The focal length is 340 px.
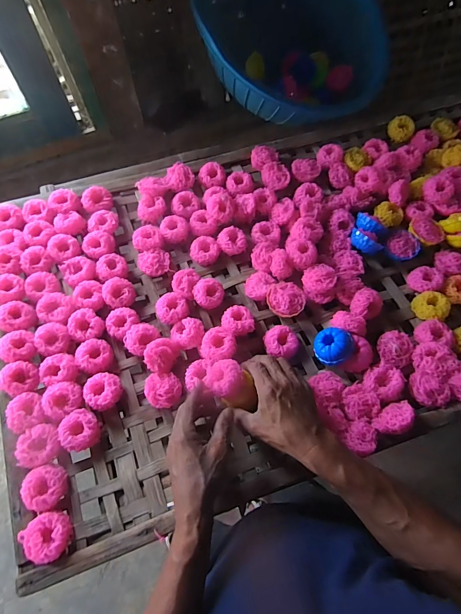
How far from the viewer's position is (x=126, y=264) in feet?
1.94

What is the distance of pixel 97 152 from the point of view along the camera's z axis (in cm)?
85.2

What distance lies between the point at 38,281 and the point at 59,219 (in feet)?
0.41

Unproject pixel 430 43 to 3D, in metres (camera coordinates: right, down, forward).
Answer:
(0.562, -0.740, 0.951)

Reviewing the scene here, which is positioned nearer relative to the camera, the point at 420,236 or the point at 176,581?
the point at 176,581

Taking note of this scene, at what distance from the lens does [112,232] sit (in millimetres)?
612

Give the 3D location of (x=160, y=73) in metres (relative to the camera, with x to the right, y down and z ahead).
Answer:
(-0.171, -0.574, 0.830)

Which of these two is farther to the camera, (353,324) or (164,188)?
(164,188)

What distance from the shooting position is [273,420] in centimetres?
41.4

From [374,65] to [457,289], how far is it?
21.56 inches

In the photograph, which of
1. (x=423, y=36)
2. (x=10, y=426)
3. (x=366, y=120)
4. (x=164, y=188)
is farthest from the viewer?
(x=423, y=36)

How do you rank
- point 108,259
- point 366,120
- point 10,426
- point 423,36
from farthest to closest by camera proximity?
point 423,36, point 366,120, point 108,259, point 10,426

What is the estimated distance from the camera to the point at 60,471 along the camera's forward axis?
0.45 m

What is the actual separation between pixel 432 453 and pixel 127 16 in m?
1.59

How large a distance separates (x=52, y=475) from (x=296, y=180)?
0.64 m

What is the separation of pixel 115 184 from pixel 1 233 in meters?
0.22

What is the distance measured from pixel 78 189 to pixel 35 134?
0.777 ft

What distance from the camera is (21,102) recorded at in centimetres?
71.8

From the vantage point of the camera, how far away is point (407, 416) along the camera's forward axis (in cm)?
44.4

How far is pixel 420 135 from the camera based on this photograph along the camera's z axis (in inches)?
27.26

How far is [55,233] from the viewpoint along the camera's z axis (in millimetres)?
602

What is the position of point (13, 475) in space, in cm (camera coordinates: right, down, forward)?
(-28.8, 22.4, 44.9)

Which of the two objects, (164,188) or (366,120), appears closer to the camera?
(164,188)
